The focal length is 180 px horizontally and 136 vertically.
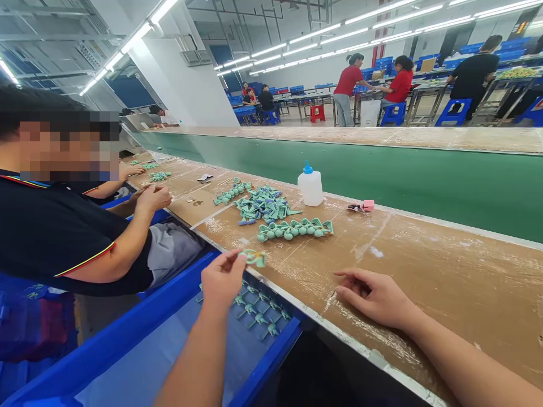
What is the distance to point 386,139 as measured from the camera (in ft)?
3.215

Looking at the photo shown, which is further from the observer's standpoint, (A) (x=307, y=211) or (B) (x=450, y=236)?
(A) (x=307, y=211)

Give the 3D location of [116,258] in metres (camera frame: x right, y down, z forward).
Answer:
(-0.417, 0.198, 0.539)

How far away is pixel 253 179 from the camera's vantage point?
2.976ft

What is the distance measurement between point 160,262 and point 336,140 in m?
1.243

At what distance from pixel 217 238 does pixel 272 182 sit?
1.348 feet

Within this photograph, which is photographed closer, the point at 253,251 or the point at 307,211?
the point at 253,251

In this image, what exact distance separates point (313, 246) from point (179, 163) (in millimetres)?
1399

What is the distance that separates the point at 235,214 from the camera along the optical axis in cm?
69.6

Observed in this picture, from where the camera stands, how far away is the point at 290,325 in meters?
0.408

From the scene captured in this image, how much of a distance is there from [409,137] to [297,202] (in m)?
0.887

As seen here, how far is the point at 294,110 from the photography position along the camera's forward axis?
5377 mm

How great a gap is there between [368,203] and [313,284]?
33.0 cm

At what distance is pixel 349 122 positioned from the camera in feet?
9.986

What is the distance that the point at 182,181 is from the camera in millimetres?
1106

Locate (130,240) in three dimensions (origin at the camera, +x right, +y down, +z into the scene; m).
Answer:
(-0.412, 0.146, 0.582)

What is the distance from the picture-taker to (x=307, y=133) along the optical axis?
138.3 centimetres

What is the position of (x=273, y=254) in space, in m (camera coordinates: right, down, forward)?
(0.008, 0.183, 0.483)

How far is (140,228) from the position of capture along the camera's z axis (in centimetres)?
62.1

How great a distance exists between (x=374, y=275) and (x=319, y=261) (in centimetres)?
15.1
